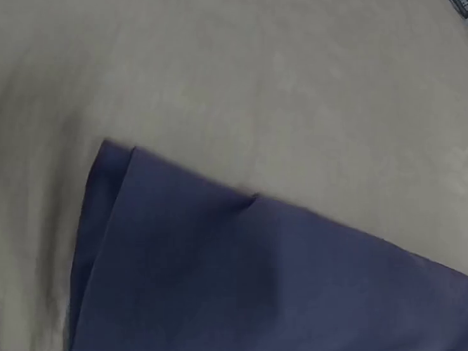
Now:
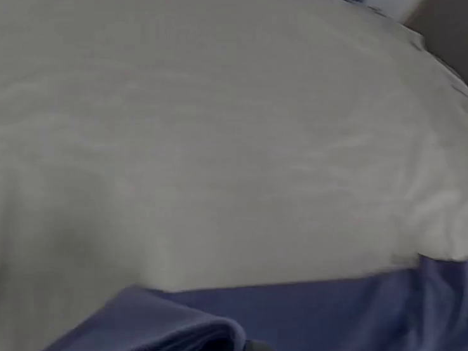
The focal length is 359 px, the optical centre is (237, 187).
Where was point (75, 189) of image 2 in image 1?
[322, 88]
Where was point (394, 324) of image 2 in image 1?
out of view
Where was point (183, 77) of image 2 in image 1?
[386, 20]
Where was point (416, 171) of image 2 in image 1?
out of view
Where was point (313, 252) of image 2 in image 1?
[457, 247]
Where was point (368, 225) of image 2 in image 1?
out of view
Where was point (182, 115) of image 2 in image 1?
[391, 60]
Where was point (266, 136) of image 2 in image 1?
[438, 117]
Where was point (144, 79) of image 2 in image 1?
[361, 2]
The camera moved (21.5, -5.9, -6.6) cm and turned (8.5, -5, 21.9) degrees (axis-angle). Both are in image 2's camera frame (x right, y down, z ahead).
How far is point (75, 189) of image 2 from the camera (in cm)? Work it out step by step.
Match in image 1: (322, 88)
Lens distortion: too large to triangulate
Depth ~ 32.3 cm
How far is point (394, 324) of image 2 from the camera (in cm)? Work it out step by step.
Match in image 1: out of view, so can't triangulate
Depth ~ 34.9 cm
